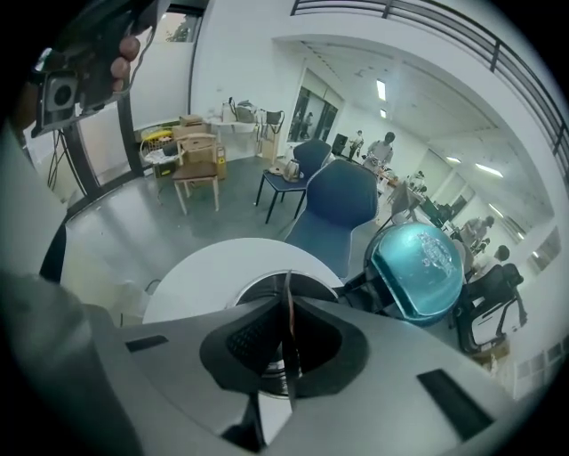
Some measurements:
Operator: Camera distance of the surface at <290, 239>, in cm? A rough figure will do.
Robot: 84cm
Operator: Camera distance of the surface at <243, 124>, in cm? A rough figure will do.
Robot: 160cm
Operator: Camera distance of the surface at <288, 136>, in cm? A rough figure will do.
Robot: 404cm
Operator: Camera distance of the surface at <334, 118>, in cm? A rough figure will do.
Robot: 523cm
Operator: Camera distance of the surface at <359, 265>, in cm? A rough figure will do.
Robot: 145cm
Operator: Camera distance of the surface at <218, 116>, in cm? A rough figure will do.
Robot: 139cm
